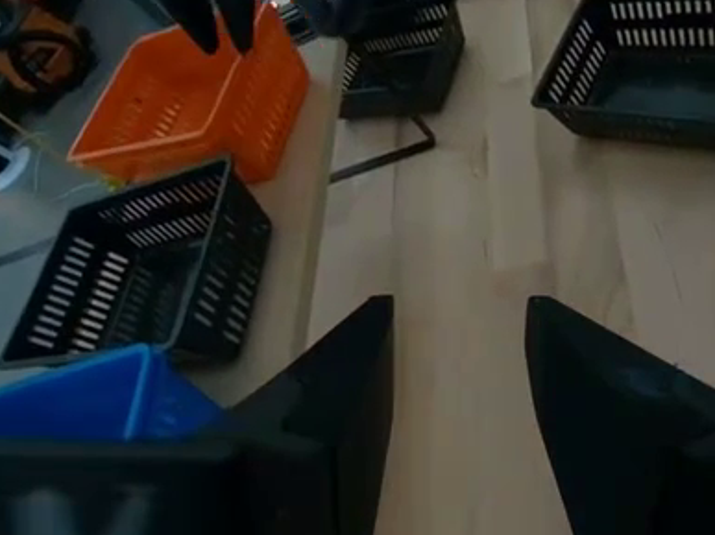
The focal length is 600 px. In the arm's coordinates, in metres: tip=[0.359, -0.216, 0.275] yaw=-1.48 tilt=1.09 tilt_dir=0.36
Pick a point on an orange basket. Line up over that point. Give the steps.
Orange basket: pixel (193, 106)
Going straight down, the gripper lands: below the picture
Gap right in the picture ≈ -0.256 m
Gap up in the picture ≈ 0.306 m
Picture right, in the arm's axes = (cos(yaw), sin(yaw)) = (cos(-1.48), sin(-1.48)) = (0.091, -0.996)
Picture up, in the arm's axes = (-sin(yaw), cos(yaw)) = (0.996, 0.091)
Move = gap right × picture right + gap up × picture up = -0.256 × (0.091, -0.996) + 0.306 × (0.996, 0.091) = (0.281, 0.283) m
Target = tip + move = (0.359, -0.216) + (0.281, 0.283) = (0.640, 0.067) m
Distance to move = √(0.281² + 0.283²) = 0.399 m
Lined up to begin with (within 0.02 m)? 0.399 ≥ 0.02, so no
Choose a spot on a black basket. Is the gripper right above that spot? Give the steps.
Black basket: pixel (156, 261)
Going straight down, the gripper lands: below the picture
Gap right in the picture ≈ -0.278 m
Gap up in the picture ≈ 0.184 m
Picture right, in the arm's axes = (cos(yaw), sin(yaw)) = (cos(-1.48), sin(-1.48)) = (0.091, -0.996)
Picture up, in the arm's axes = (-sin(yaw), cos(yaw)) = (0.996, 0.091)
Move = gap right × picture right + gap up × picture up = -0.278 × (0.091, -0.996) + 0.184 × (0.996, 0.091) = (0.158, 0.294) m
Target = tip + move = (0.359, -0.216) + (0.158, 0.294) = (0.517, 0.078) m
Distance to move = √(0.158² + 0.294²) = 0.334 m
Lined up (within 0.02 m)? 0.334 ≥ 0.02, so no
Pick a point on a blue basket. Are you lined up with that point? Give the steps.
Blue basket: pixel (115, 399)
Going straight down, the gripper lands: below the picture
Gap right in the picture ≈ -0.228 m
Gap up in the picture ≈ 0.063 m
Picture right, in the arm's axes = (cos(yaw), sin(yaw)) = (cos(-1.48), sin(-1.48)) = (0.091, -0.996)
Picture up, in the arm's axes = (-sin(yaw), cos(yaw)) = (0.996, 0.091)
Move = gap right × picture right + gap up × picture up = -0.228 × (0.091, -0.996) + 0.063 × (0.996, 0.091) = (0.042, 0.233) m
Target = tip + move = (0.359, -0.216) + (0.042, 0.233) = (0.401, 0.017) m
Distance to move = √(0.042² + 0.233²) = 0.237 m
Lined up (within 0.02 m)? 0.237 ≥ 0.02, so no
